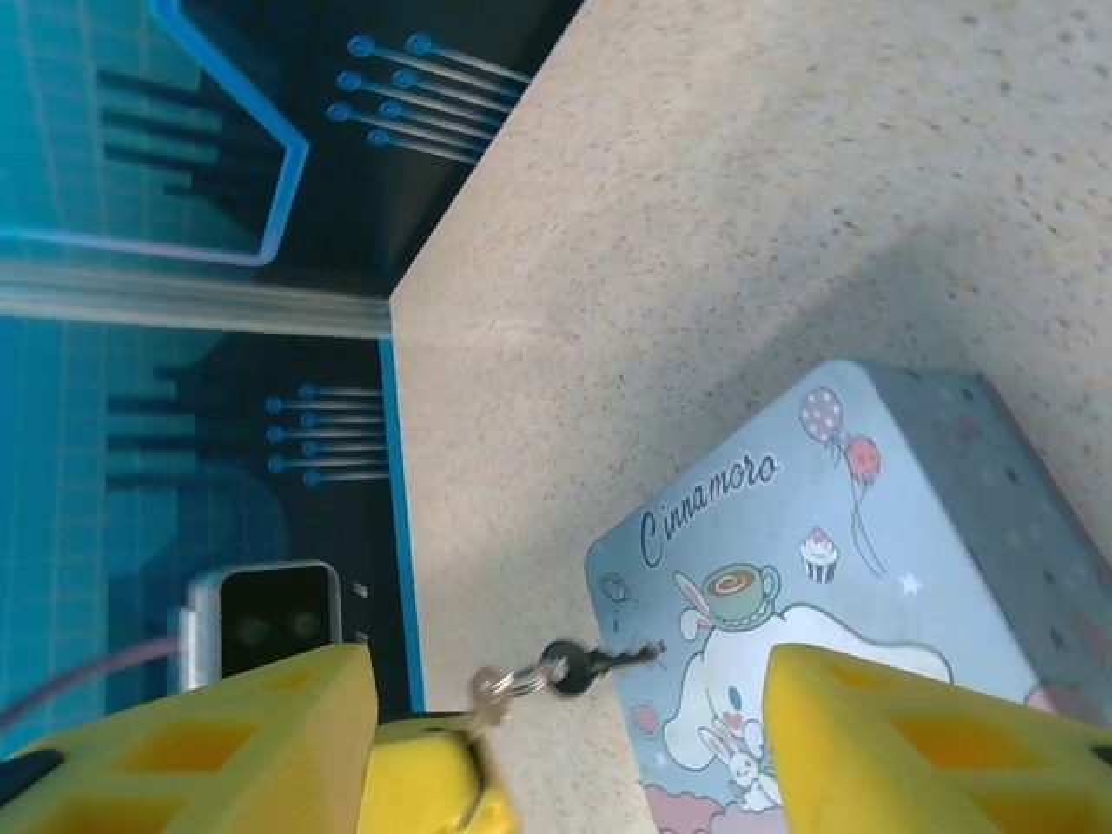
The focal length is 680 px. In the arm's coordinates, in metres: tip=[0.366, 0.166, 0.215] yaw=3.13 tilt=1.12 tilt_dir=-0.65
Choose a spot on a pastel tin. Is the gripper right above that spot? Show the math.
Pastel tin: at (869, 574)
Going straight down, the gripper lands: right of the image
Gap right in the image ≈ -0.044 m
Gap up in the image ≈ 0.001 m
Image right, in the arm's axes = (cos(yaw), sin(yaw)) = (cos(3.13), sin(3.13)) = (-1.000, 0.012)
Image up, in the arm's axes = (-sin(yaw), cos(yaw)) = (-0.012, -1.000)
Move = gap right × image right + gap up × image up = -0.044 × (-1.000, 0.012) + 0.001 × (-0.012, -1.000) = (0.044, -0.002) m
Target = tip + move = (0.366, 0.166) + (0.044, -0.002) = (0.410, 0.164) m
Length of the move = √(0.044² + (-0.002)²) = 0.044 m
Lined up (within 0.02 m)? 0.044 ≥ 0.02, so no
